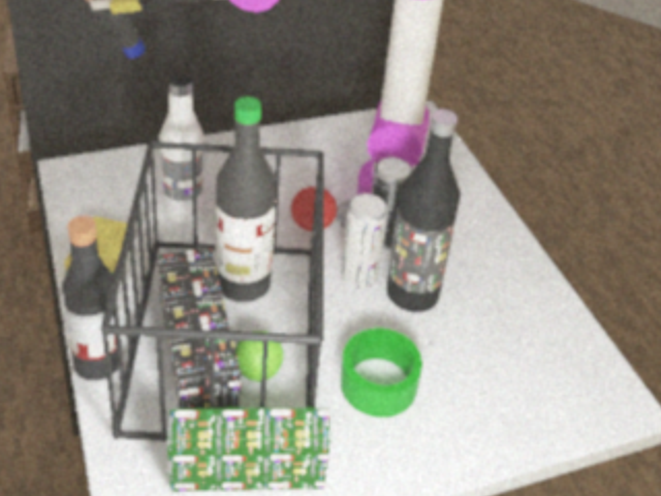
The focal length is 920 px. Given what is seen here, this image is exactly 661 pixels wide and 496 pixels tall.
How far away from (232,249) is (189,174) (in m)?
0.169

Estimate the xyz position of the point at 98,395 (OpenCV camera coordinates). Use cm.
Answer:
(-27.9, 17.4, 113.6)

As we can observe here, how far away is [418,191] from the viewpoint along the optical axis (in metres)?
1.137

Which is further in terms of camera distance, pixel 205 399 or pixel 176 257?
pixel 176 257

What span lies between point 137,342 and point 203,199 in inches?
10.57

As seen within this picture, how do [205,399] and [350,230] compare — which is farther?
[350,230]

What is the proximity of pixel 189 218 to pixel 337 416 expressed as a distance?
1.284ft

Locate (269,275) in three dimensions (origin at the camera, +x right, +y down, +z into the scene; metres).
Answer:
(-0.083, 0.036, 1.257)

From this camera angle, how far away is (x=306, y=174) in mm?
1460

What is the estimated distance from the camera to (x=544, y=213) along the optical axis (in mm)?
2799

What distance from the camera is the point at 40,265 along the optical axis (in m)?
2.495

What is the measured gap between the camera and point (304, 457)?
3.364 feet

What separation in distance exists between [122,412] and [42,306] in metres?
1.378

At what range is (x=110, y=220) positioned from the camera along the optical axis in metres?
1.317

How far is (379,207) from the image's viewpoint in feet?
3.981

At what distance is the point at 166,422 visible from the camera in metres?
1.077
